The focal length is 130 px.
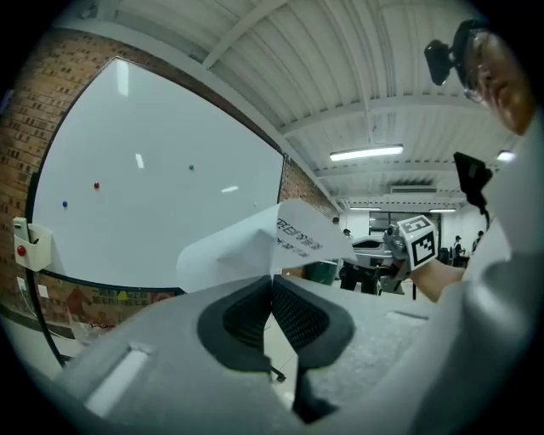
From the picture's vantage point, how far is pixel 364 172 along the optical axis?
2.58 m

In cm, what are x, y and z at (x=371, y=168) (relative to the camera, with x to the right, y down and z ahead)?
(231.8, -112.6, 246.6)

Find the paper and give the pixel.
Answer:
[255, 246]

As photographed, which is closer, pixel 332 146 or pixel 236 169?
pixel 236 169

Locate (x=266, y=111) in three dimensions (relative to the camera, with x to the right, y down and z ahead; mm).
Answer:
(-99, -1642, 1676)

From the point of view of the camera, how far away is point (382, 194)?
126.84 inches

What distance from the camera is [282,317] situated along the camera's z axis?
84 millimetres

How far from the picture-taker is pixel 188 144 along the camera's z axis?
436mm

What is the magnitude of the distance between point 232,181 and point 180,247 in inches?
15.02

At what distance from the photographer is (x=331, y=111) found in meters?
1.41

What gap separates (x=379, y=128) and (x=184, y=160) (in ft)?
8.59

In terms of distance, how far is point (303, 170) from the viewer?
256.9cm

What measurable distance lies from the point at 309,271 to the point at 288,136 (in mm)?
2756

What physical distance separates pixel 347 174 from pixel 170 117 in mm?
3398

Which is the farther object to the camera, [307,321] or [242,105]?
[242,105]

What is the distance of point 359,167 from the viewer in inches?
103.66

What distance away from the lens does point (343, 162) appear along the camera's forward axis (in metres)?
2.71

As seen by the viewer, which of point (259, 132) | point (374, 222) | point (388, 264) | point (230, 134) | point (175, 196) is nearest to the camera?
point (388, 264)
